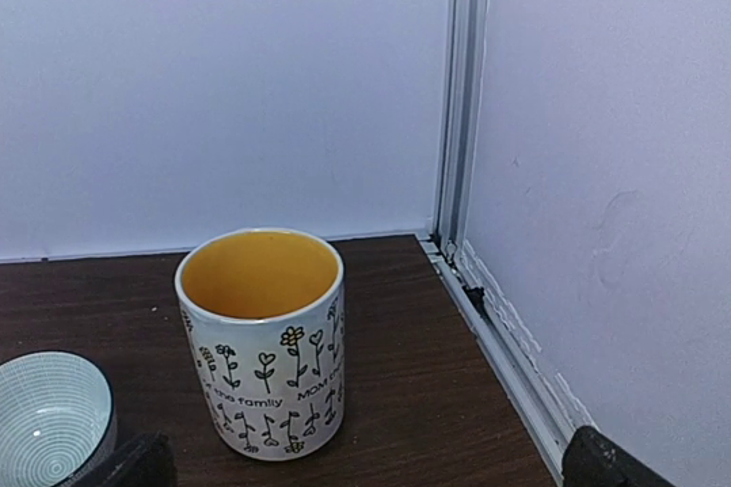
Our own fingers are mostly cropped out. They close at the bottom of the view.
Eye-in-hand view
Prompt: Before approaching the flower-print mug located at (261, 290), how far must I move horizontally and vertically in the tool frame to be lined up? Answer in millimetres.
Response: left 62, down 65

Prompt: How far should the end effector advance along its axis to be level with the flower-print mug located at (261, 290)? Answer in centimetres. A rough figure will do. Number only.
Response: 17

